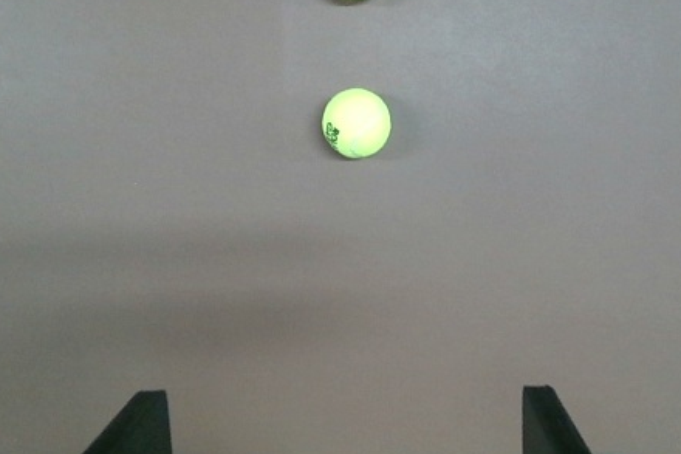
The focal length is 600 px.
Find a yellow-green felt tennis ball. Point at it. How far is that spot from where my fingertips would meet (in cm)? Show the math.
Where the fingertips would meet: at (346, 399), depth ≈ 16.4 cm
Yellow-green felt tennis ball: at (356, 124), depth ≈ 56.7 cm
Ahead = object depth - fingertip depth = 56.7 - 16.4 = 40.3 cm
Right of the fingertips ≈ -1.7 cm
Down from the fingertips ≈ -11.3 cm
Total distance = √(ahead² + right² + down²) = √(40.3² + (-1.7)² + (-11.3)²) = 41.9 cm
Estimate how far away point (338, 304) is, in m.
0.642
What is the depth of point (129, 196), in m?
0.623
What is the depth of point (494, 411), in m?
0.659
